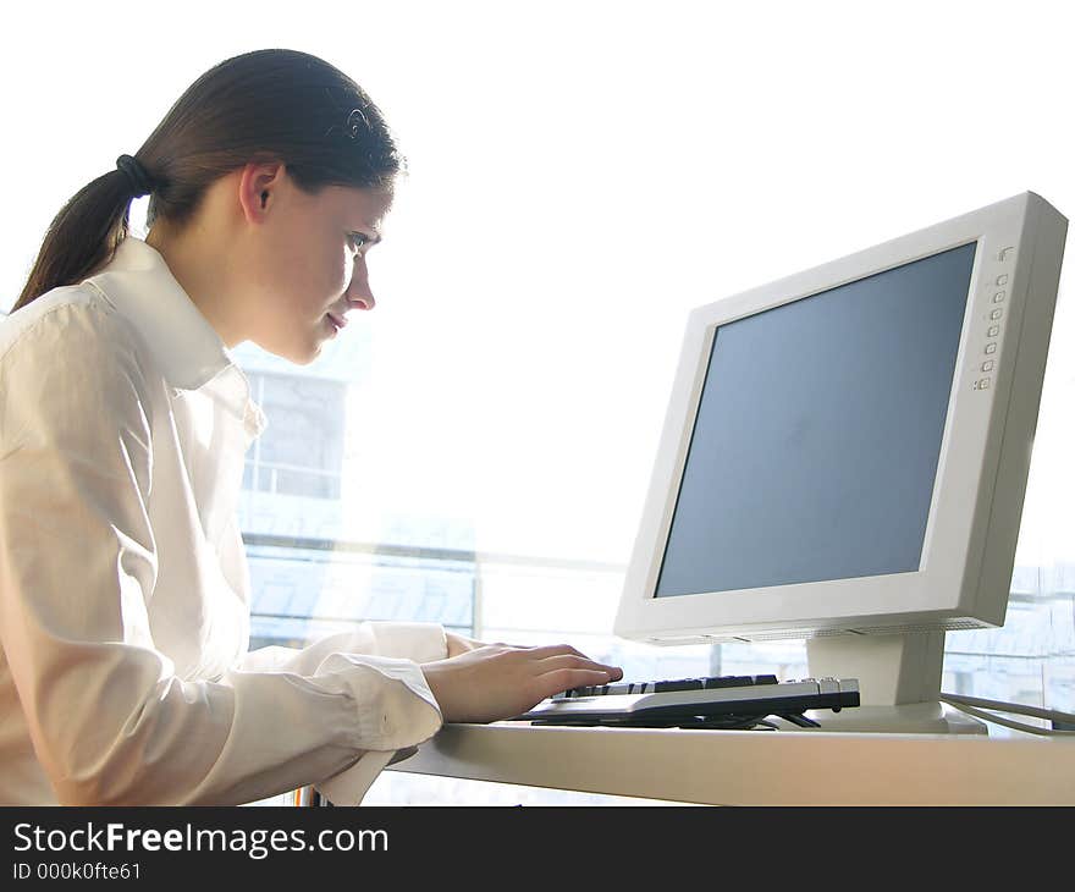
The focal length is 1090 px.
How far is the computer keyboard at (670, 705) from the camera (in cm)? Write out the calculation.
Edges: (528, 712), (860, 703)
Actual size ≈ 18.7 cm
Apparent size = sqrt((860 - 528)^2 + (712 - 703)^2) = 332 px
Depth = focal length * actual size / apparent size = 1090 * 18.7 / 332 = 61.4 cm
